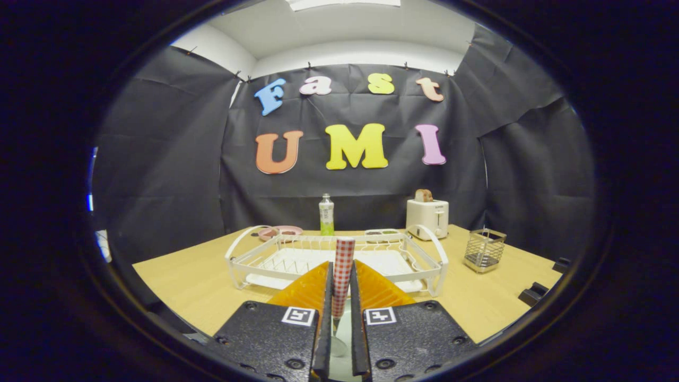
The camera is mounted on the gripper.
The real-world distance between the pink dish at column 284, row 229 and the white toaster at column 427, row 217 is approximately 657 mm.
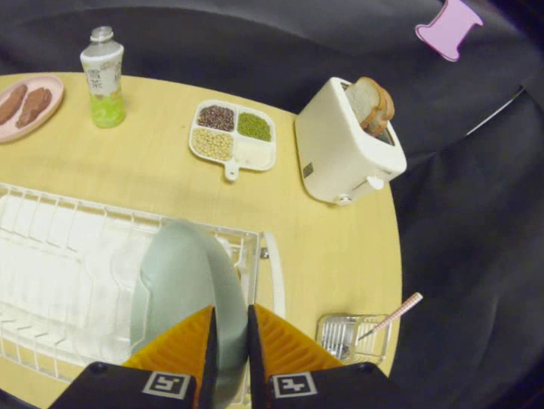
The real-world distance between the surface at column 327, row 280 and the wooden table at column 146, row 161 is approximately 412 mm.
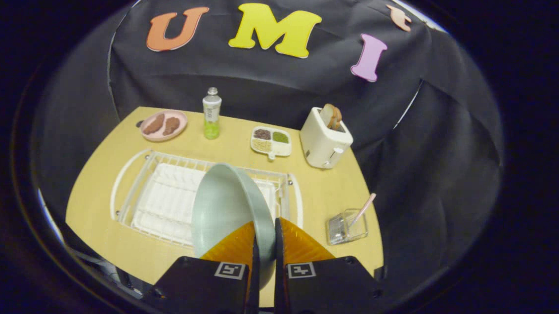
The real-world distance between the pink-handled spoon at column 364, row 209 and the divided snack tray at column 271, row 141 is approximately 459 mm.
